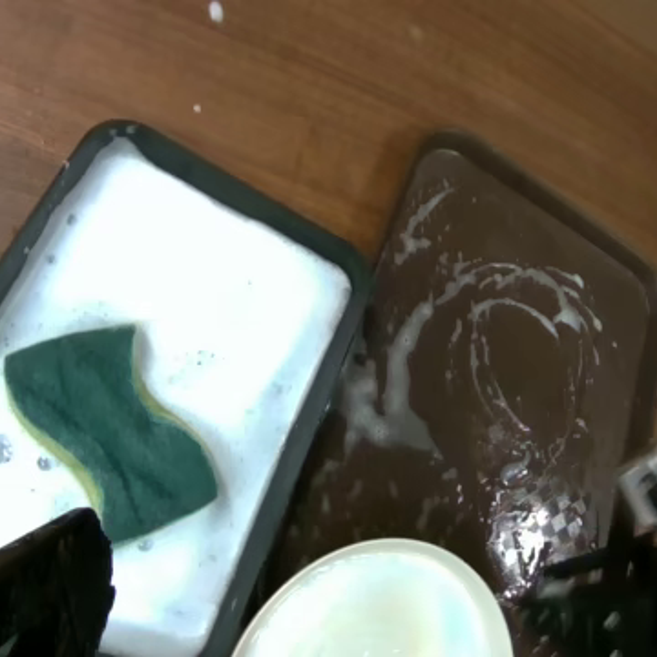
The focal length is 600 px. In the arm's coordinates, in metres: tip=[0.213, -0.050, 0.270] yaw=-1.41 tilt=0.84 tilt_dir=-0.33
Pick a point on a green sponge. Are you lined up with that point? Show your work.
Green sponge: at (86, 407)
Where the gripper would land, going straight down: (183, 499)
Offset right in the picture ≈ -0.051 m
Offset up in the picture ≈ 0.045 m
Picture right, in the arm's axes = (cos(yaw), sin(yaw)) = (cos(-1.41), sin(-1.41)) = (0.160, -0.987)
Picture up, in the arm's axes = (-sin(yaw), cos(yaw)) = (0.987, 0.160)
Move = offset right * picture right + offset up * picture up = -0.051 * (0.160, -0.987) + 0.045 * (0.987, 0.160) = (0.036, 0.058) m
Goal = tip + move = (0.213, -0.050) + (0.036, 0.058) = (0.249, 0.008) m
Distance to move = sqrt(0.036^2 + 0.058^2) = 0.068 m
Lined up (within 0.02 m)? 0.068 >= 0.02, so no
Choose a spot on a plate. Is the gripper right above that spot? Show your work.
Plate: at (391, 599)
Where the gripper would land, going straight down: (183, 499)
Offset right in the picture ≈ 0.130 m
Offset up in the picture ≈ -0.060 m
Picture right, in the arm's axes = (cos(yaw), sin(yaw)) = (cos(-1.41), sin(-1.41)) = (0.160, -0.987)
Picture up, in the arm's axes = (-sin(yaw), cos(yaw)) = (0.987, 0.160)
Move = offset right * picture right + offset up * picture up = 0.130 * (0.160, -0.987) + (-0.060) * (0.987, 0.160) = (-0.038, -0.138) m
Goal = tip + move = (0.213, -0.050) + (-0.038, -0.138) = (0.175, -0.188) m
Distance to move = sqrt((-0.038)^2 + (-0.138)^2) = 0.143 m
Lined up (within 0.02 m)? 0.143 >= 0.02, so no
